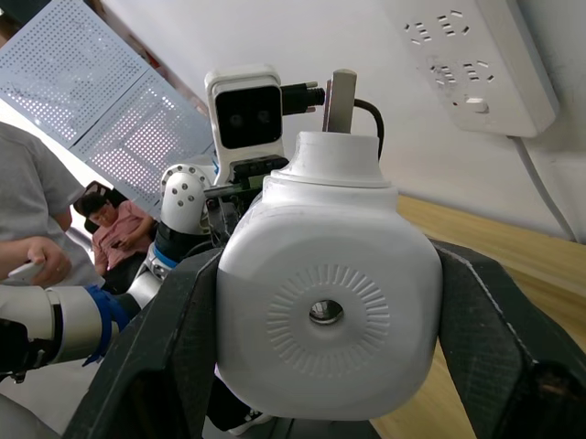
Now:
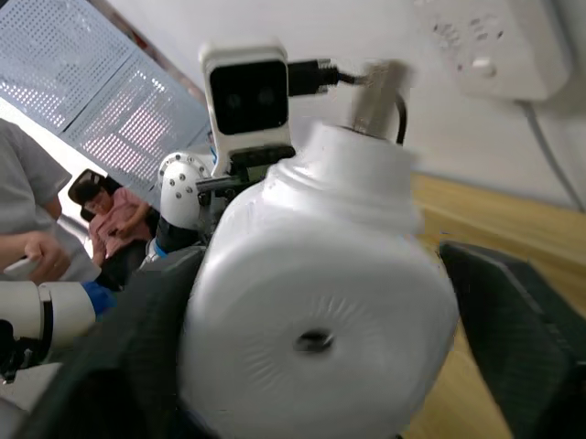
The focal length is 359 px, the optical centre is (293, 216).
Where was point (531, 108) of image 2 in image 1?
[522, 143]
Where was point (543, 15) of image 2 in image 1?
[528, 63]
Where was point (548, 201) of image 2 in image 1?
[541, 230]
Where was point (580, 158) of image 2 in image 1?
[569, 191]
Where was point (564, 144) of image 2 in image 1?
[554, 177]
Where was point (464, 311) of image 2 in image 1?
on the gripper
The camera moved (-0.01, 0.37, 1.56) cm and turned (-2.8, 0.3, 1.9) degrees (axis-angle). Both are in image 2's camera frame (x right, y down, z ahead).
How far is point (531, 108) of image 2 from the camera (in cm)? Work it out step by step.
Match in image 1: (522, 143)
Lens distortion: small
With the camera's turn undone = (522, 143) rotated by (2.8, -0.3, -1.9) degrees = (519, 117)
Parallax in x = 519 − 531 = -12 px
Pixels from centre = 519 − 293 = 226 px
Depth = (focal length × move right − pixels from centre × move ahead) / parallax = (359 × (-0.01) − 226 × 1.56) / (-12) = (-3.59 − 352.56) / (-12) = -356.15 / (-12) = 29.7 cm
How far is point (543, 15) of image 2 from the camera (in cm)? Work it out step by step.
Match in image 1: (528, 63)
Lens distortion: small
With the camera's turn undone = (528, 63) rotated by (2.8, -0.3, -1.9) degrees = (525, 34)
Parallax in y = 34 − 15 = 19 px
Pixels from centre = 34 − 216 = -182 px
Depth = (focal length × move down − pixels from centre × move ahead) / parallax = (359 × 0.37 − (-182) × 1.56) / 19 = (132.83 − (-283.92)) / 19 = 416.75 / 19 = 21.9 cm
